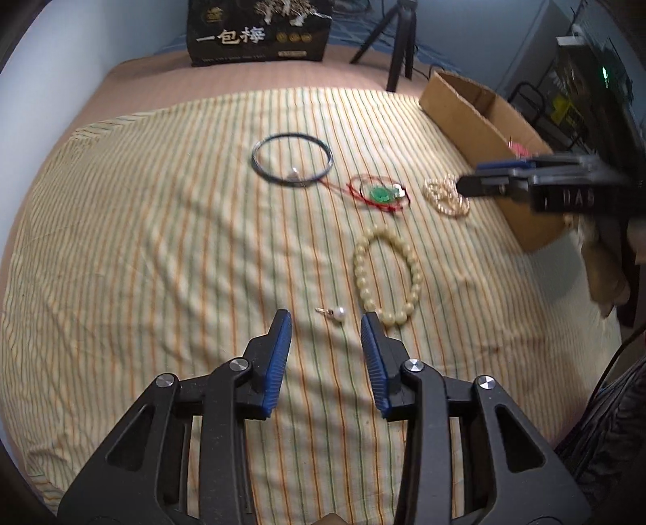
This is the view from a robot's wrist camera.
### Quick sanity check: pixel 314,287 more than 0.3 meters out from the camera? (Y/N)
N.

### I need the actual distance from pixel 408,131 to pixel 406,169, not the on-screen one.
Straight line: 0.076 meters.

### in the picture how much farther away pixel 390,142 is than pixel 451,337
0.085 meters farther.

